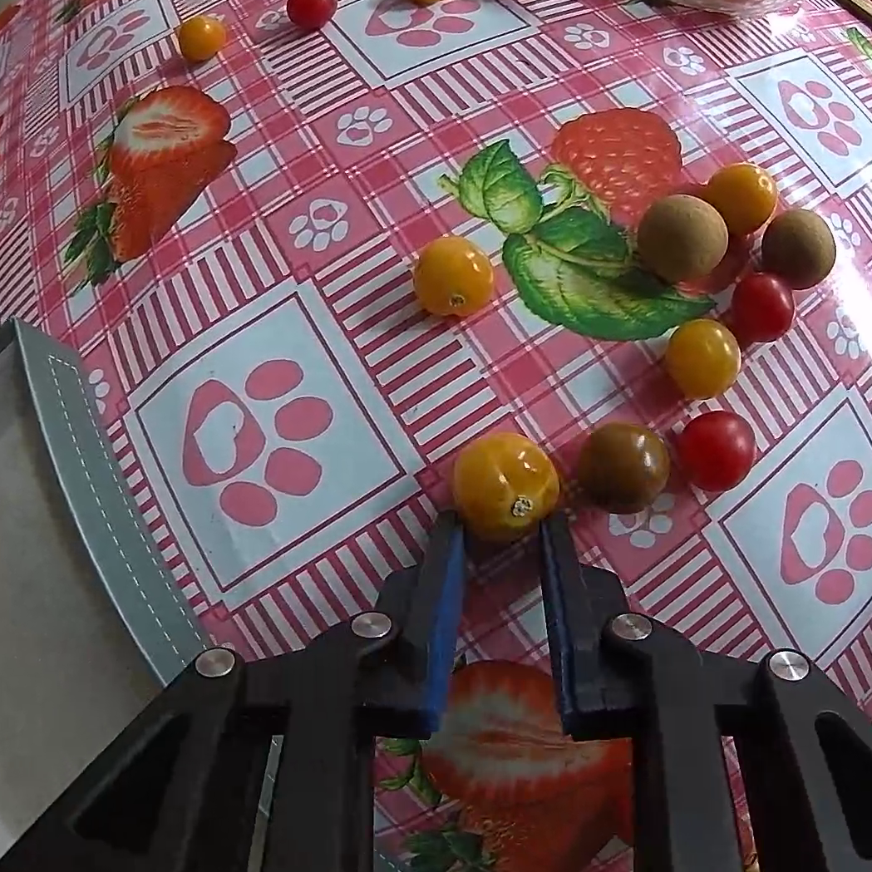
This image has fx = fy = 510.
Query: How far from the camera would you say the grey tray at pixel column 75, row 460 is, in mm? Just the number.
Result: 98
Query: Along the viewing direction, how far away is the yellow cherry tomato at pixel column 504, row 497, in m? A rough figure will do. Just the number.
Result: 0.11
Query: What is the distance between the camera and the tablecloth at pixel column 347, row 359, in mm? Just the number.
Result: 136
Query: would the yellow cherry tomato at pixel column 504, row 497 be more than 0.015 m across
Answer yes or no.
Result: Yes.
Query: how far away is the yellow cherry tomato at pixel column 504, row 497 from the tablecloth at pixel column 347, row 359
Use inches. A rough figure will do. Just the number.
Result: 2
